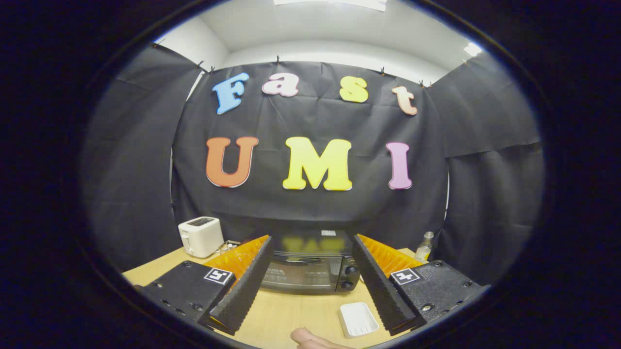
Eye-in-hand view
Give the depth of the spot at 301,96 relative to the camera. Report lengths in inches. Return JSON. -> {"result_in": 32.1}
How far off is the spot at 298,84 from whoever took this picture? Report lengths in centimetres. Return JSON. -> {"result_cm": 82.3}
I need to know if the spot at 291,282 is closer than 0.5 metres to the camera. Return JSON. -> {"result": true}
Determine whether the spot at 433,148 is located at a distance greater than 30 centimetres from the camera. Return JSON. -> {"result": true}
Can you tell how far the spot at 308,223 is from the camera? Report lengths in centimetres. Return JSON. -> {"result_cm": 72.2}
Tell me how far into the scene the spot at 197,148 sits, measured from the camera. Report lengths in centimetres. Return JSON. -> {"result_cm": 70.4}
